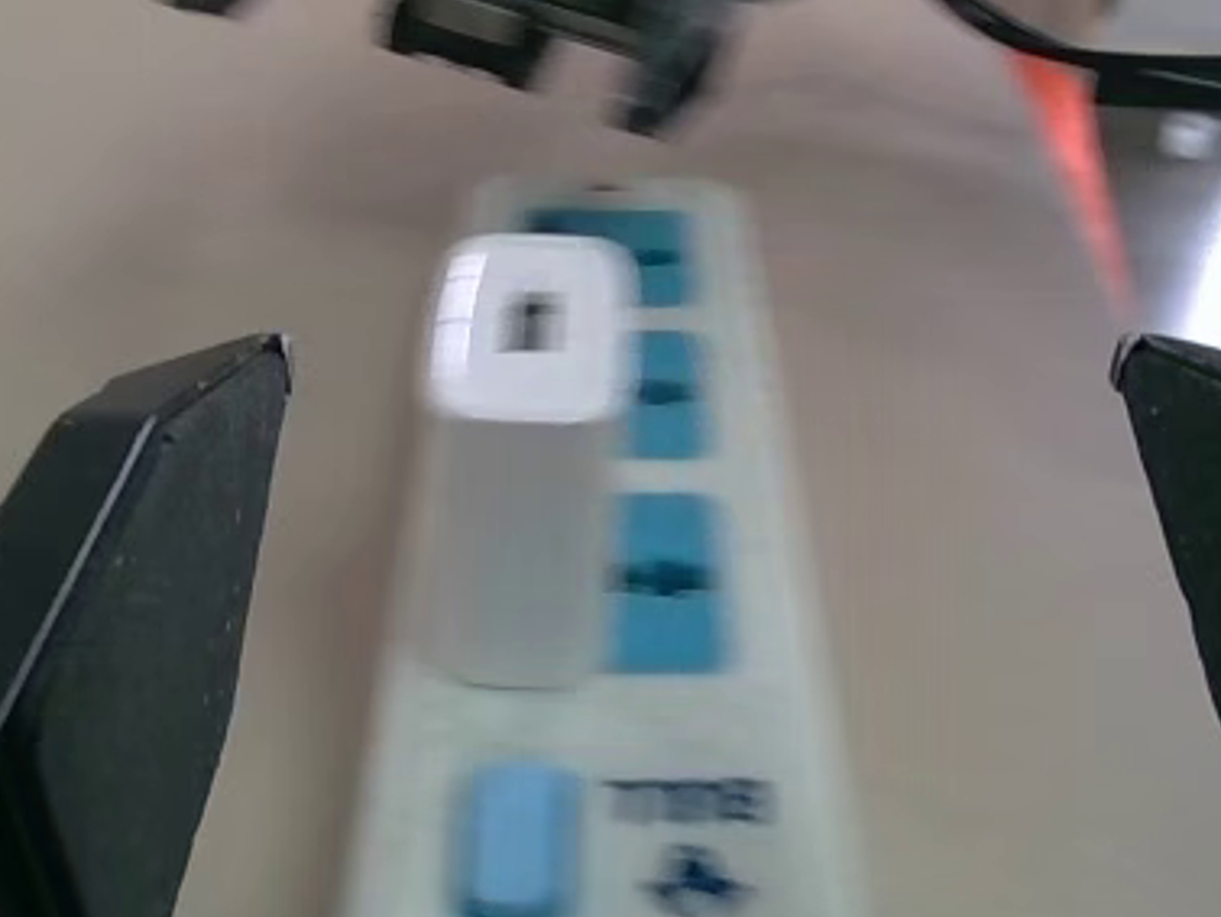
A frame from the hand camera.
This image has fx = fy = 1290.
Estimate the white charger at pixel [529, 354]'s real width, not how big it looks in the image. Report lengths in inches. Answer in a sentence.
The real-world width of the white charger at pixel [529, 354] is close to 0.8 inches.
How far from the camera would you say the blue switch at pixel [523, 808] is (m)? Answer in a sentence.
The z-distance from the camera to the blue switch at pixel [523, 808] is 0.147 meters.
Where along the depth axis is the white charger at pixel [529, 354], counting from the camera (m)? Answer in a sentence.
Along the camera's viewing axis, the white charger at pixel [529, 354] is 0.150 meters out.
